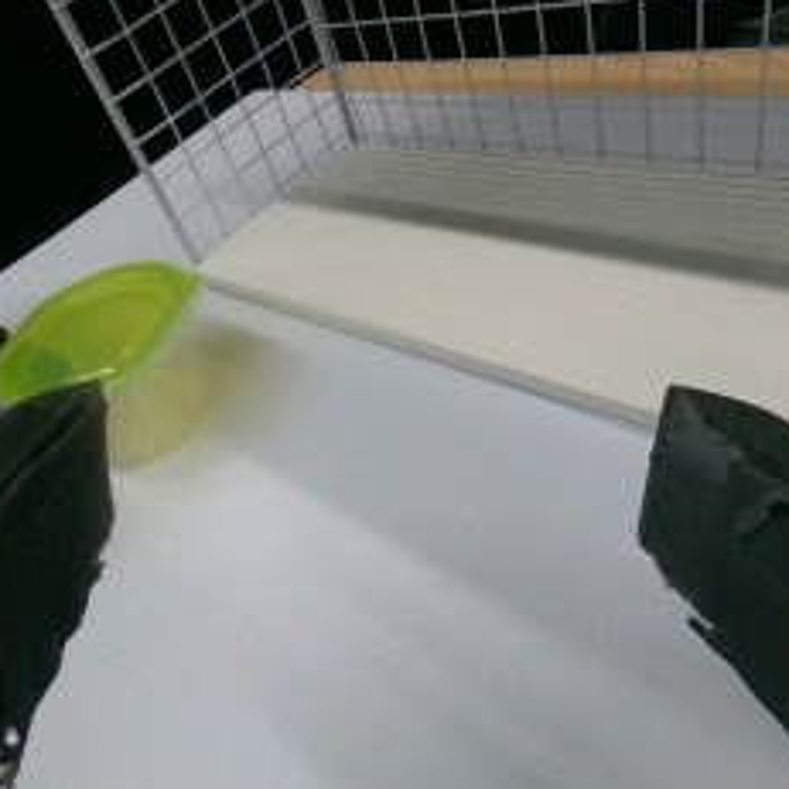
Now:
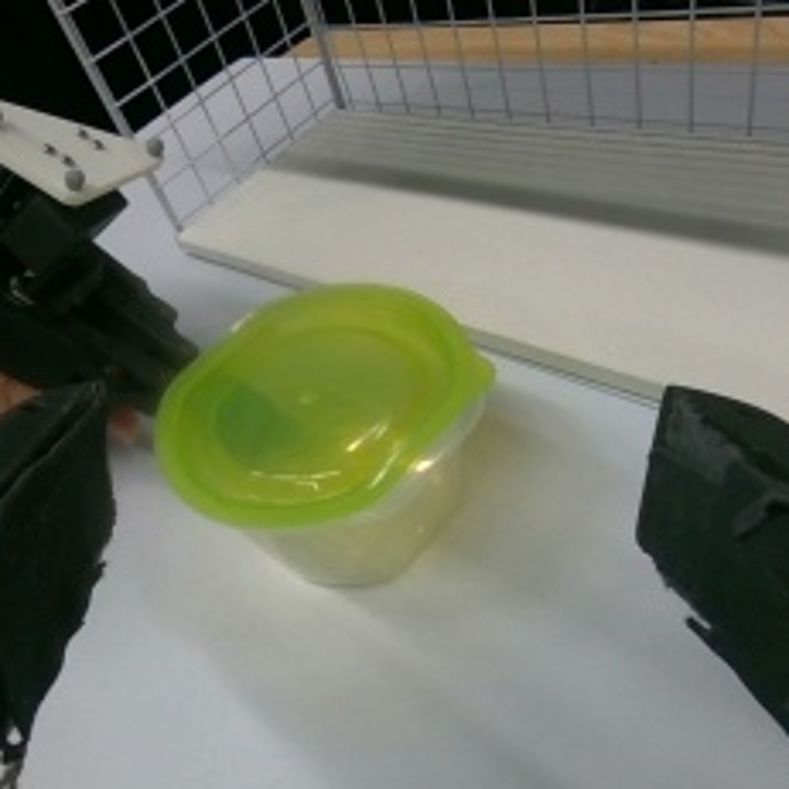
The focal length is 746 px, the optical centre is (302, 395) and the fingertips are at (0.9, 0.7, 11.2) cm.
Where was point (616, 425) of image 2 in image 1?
[617, 453]
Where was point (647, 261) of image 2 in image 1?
[656, 295]
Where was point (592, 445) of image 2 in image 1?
[595, 473]
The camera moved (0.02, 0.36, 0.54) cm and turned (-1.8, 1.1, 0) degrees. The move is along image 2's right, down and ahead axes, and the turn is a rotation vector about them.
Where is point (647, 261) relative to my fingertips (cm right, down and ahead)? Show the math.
Same point in image 1: (656, 295)
Lens distortion: small
Corrected for the turn = (656, 295) rotated by (1.8, -1.1, 0) degrees = (640, 272)
Parallax in y = 272 − 261 = 11 px
Pixels from centre = 272 − 395 = -123 px
Depth = (focal length × move down − pixels from centre × move ahead) ÷ parallax = (746 × 0.36 − (-123) × 0.54) ÷ 11 = (268.56 − (-66.42)) ÷ 11 = 334.98 ÷ 11 = 30.5 cm
Right of the camera = (x − centre x) × depth ÷ focal length = (647 − 302) × 30.5 ÷ 746 = 14.1 cm
Down from the camera = (y − centre y) × depth ÷ focal length = (261 − 395) × 30.5 ÷ 746 = -5.5 cm
Offset = (right, down, depth) − fingertips = (14.1, -5.5, 30.5) − (0.9, 0.7, 11.2) = (13.2, -6.2, 19.3) cm
Between the fingers? no
